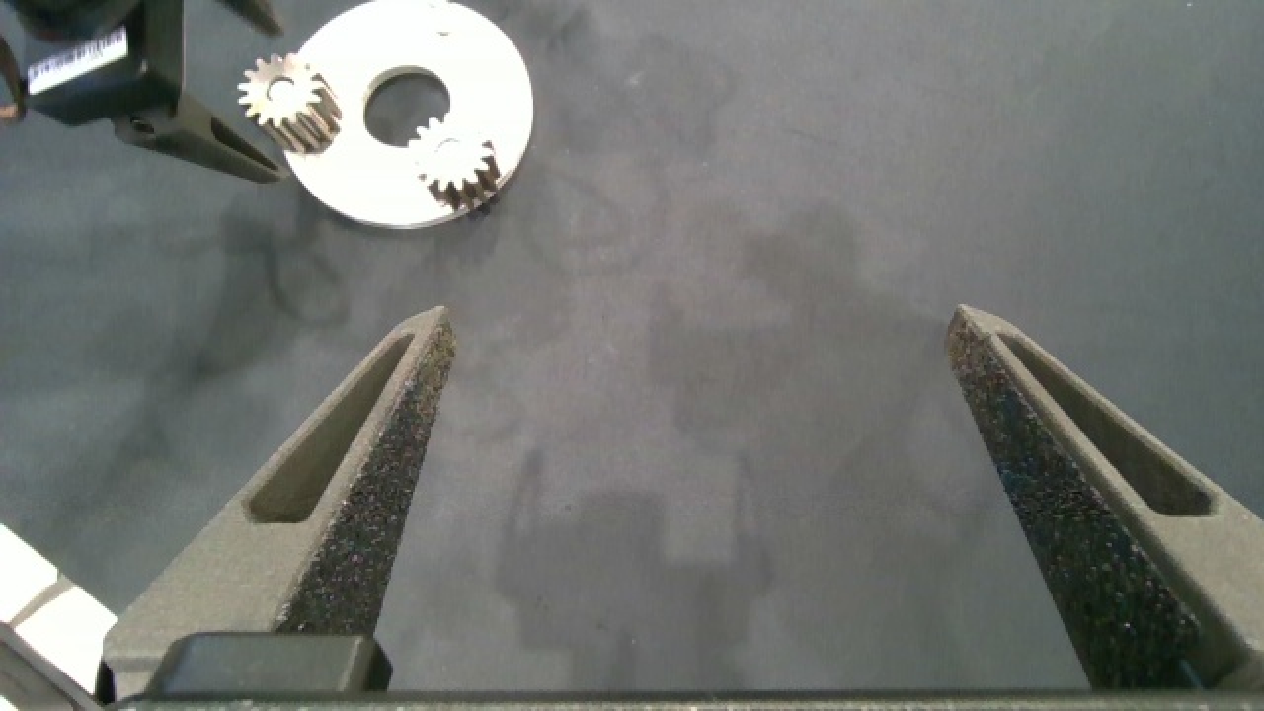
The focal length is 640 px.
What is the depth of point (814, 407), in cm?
33.4
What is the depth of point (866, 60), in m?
0.374
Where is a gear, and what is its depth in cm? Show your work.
Location: (287, 95)
Opposite edges: (267, 131), (317, 74)
Apparent size = √((317 − 267)² + (131 − 74)²) = 76 px
Physical size ≈ 4.0 cm
Distance = focal length × physical size ÷ apparent size = 640 × 4.0 ÷ 76 = 33.7 cm
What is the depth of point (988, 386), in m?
0.110
